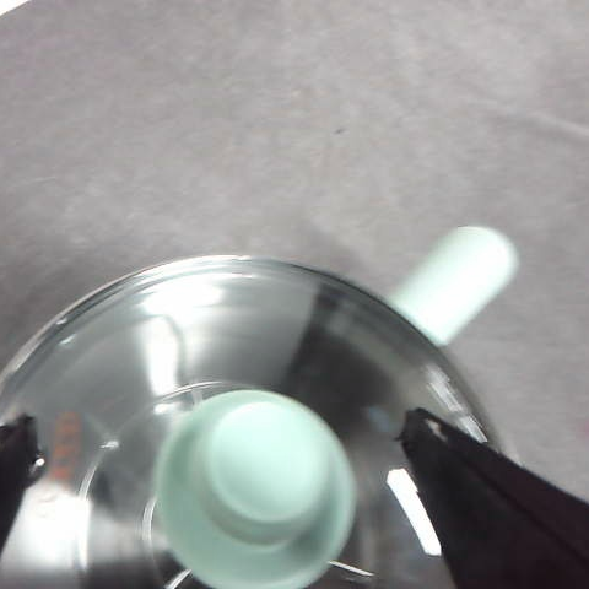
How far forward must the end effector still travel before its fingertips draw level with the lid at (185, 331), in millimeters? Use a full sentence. Only counting the approach direction, the lid at (185, 331) is forward of the fingertip plane by 77 mm.
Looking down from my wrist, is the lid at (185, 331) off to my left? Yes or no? yes
